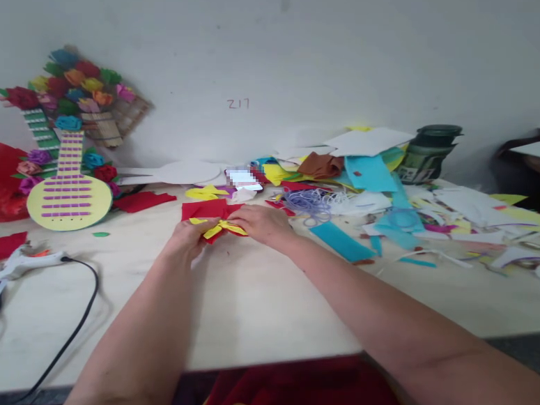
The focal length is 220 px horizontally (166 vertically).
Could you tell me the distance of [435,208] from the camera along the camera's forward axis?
51.1cm

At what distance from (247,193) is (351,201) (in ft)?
0.760

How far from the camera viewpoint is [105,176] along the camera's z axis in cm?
52.9

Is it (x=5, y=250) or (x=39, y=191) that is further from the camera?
(x=39, y=191)

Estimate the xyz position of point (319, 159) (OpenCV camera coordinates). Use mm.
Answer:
(122, -147, 630)

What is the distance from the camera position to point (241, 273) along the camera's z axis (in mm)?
333

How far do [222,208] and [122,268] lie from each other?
279 millimetres

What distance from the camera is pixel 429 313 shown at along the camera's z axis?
229mm

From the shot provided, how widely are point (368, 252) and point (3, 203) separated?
35.00 inches

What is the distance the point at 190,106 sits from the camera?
0.635 m

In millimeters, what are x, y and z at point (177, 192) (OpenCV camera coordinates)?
(-279, -44, 626)

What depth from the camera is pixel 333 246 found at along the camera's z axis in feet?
1.351

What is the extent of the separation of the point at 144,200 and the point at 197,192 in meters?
0.153

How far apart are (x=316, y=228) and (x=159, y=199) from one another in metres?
0.429

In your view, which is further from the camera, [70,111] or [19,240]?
[70,111]

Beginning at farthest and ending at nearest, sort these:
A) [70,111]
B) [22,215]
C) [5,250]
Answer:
1. [70,111]
2. [22,215]
3. [5,250]

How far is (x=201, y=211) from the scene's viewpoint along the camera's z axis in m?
0.503

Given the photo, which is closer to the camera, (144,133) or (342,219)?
(342,219)

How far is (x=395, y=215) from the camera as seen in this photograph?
0.463m

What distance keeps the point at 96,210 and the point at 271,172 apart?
18.93 inches

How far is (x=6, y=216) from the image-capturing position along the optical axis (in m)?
0.454

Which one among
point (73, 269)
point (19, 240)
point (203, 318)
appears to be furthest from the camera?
point (19, 240)

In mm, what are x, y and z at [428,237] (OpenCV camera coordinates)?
(267, 82, 436)
